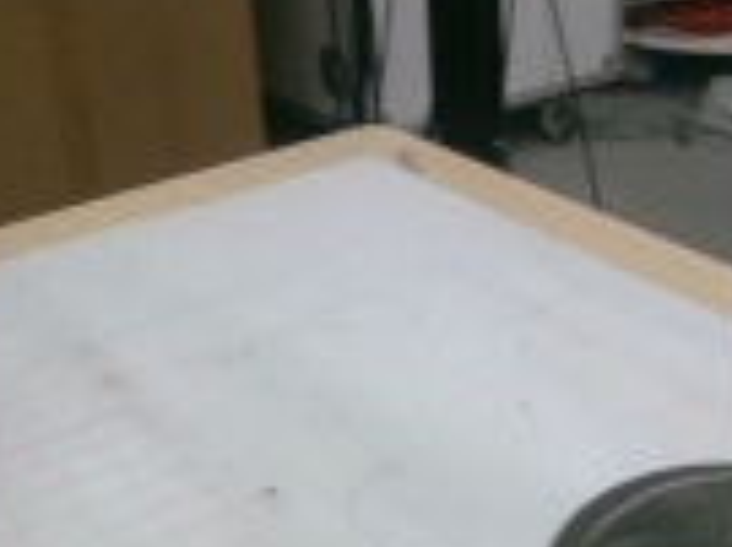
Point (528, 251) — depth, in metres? It's roughly 0.661 m from the lens.
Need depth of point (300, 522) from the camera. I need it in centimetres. The depth is 45.6 cm.
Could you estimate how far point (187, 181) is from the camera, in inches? Around 31.9 in.
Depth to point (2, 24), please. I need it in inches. The camera is 77.9 in from point (2, 24).
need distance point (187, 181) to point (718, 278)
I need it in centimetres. The distance is about 36.6 cm.
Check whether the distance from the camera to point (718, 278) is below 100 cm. Yes
